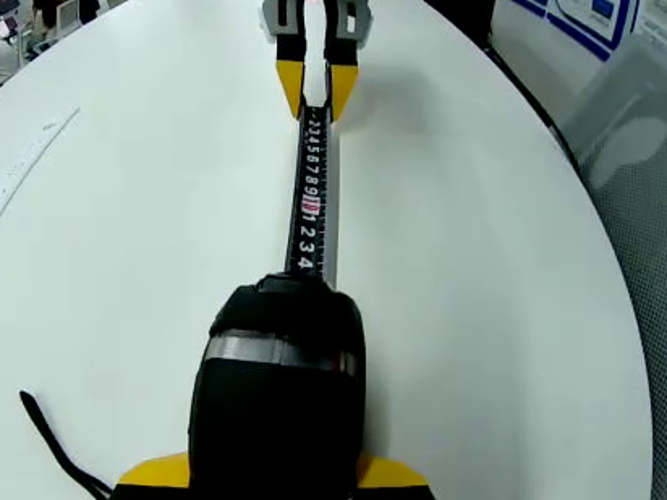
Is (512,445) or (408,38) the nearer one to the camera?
(512,445)

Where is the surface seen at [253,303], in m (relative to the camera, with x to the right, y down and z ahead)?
(-0.020, 0.013, 0.084)

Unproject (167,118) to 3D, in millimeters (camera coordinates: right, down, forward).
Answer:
(-158, -137, 296)

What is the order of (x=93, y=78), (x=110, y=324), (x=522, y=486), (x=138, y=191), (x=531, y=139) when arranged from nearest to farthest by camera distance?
(x=522, y=486) < (x=110, y=324) < (x=138, y=191) < (x=531, y=139) < (x=93, y=78)

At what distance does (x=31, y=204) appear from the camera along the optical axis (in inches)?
9.03

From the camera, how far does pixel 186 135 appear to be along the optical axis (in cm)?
27.6

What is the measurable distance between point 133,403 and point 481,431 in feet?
0.59

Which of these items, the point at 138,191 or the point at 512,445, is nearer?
the point at 512,445

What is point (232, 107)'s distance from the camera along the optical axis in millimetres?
303

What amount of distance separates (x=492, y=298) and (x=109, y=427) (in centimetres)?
22.8

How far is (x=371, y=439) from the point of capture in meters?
0.14

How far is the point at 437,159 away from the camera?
0.870 feet

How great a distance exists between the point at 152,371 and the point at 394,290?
13.8 cm

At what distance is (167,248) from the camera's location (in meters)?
0.20

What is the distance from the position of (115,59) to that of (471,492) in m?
0.73

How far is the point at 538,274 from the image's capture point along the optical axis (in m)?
0.20

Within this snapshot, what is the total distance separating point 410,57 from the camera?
16.04 inches
